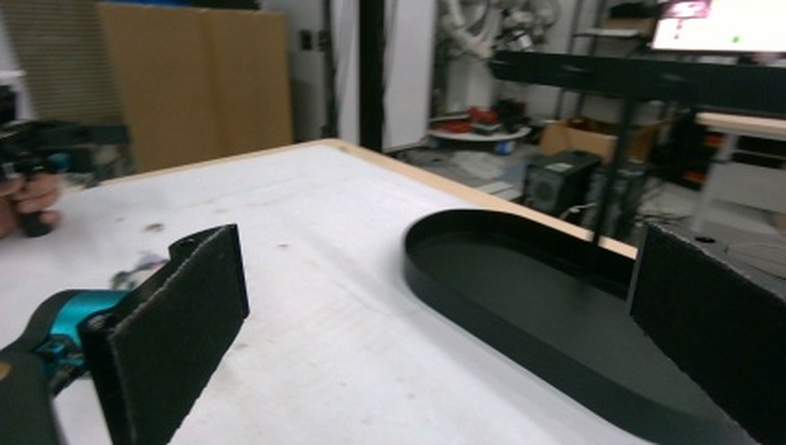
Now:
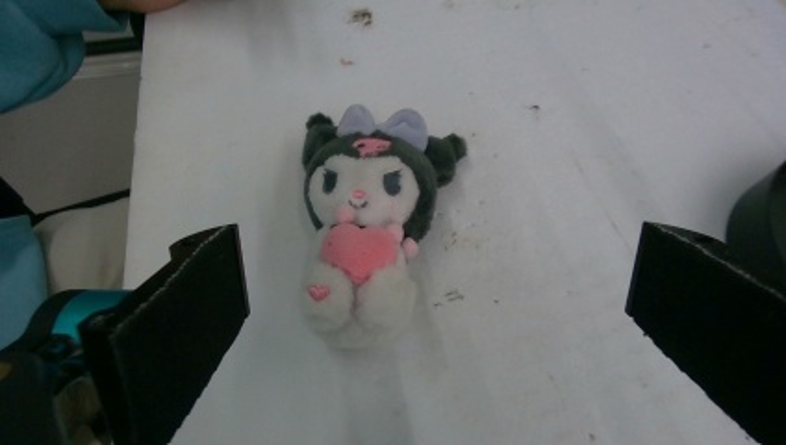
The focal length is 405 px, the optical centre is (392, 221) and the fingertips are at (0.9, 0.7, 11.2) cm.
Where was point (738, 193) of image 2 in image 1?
[400, 254]
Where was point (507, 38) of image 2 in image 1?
[260, 218]
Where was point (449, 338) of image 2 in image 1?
[240, 368]
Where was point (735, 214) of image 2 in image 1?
[402, 262]
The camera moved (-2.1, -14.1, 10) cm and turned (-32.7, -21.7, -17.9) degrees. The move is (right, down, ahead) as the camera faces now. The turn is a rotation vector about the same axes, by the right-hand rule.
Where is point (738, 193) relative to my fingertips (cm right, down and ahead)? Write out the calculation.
Same point in image 1: (400, 254)
Lens distortion: small
Corrected for the turn = (400, 254) rotated by (32.7, 21.7, 17.9) degrees = (606, 28)
Parallax in y = 28 − 193 = -165 px
Pixels from centre = 28 − 221 = -193 px
Depth = (focal length × move down − pixels from centre × move ahead) ÷ parallax = (405 × (-14.1) − (-193) × 10) ÷ (-165) = (-5710.5 − (-1930)) ÷ (-165) = -3780.5 ÷ (-165) = 22.9 cm
Right of the camera ≈ 19.8 cm
Down from the camera ≈ -1.6 cm
Offset = (right, down, depth) − fingertips = (19.8, -1.6, 22.9) − (0.9, 0.7, 11.2) = (18.9, -2.3, 11.7) cm
Would closing now pinch that exact spot? no
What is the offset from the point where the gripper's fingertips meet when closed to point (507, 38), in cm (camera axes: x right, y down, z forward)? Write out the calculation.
Same point in image 1: (260, 218)
Lens distortion: small
Corrected for the turn = (260, 218) rotated by (32.7, 21.7, 17.9) degrees = (459, -60)
Parallax in y = -60 − 38 = -98 px
Pixels from centre = -60 − 221 = -281 px
Depth = (focal length × move down − pixels from centre × move ahead) ÷ parallax = (405 × (-14.1) − (-281) × 10) ÷ (-98) = (-5710.5 − (-2810)) ÷ (-98) = -2900.5 ÷ (-98) = 29.6 cm
Right of the camera ≈ 8.4 cm
Down from the camera ≈ -13.6 cm
Offset = (right, down, depth) − fingertips = (8.4, -13.6, 29.6) − (0.9, 0.7, 11.2) = (7.5, -14.3, 18.4) cm
Would closing now pinch that exact spot? no
